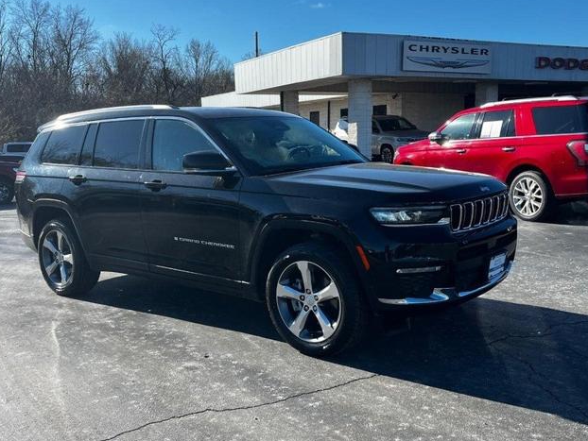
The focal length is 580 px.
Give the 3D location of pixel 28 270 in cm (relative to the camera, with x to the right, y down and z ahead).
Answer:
(-340, 64, 745)

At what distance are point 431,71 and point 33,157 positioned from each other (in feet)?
50.3

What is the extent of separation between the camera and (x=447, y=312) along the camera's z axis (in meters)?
5.09

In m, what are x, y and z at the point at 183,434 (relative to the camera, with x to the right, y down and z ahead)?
(-0.60, 1.17, 3.18)

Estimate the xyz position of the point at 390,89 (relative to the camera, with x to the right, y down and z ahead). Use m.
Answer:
(4.08, -5.53, 24.48)

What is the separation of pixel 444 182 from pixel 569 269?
3.29 meters

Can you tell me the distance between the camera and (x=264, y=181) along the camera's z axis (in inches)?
170

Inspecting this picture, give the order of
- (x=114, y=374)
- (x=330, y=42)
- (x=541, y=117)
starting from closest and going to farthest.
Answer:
(x=114, y=374)
(x=541, y=117)
(x=330, y=42)

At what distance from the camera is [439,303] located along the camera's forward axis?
3.77 meters

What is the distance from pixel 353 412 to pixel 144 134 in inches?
122

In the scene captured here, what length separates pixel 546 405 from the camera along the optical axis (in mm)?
3393

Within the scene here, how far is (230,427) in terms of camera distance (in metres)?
3.25

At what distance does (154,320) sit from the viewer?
520 cm

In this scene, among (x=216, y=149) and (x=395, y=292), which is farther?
(x=216, y=149)

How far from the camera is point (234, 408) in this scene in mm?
3472

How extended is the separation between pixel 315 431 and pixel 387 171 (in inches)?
84.8

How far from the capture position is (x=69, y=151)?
5.98m

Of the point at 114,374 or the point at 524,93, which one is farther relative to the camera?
the point at 524,93

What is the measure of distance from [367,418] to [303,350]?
981 millimetres

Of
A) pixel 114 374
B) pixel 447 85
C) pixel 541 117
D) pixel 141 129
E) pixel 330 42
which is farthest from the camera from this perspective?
pixel 447 85

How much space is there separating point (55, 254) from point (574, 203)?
977 cm

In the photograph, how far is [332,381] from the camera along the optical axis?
12.4 ft

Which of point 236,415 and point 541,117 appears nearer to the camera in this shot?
point 236,415
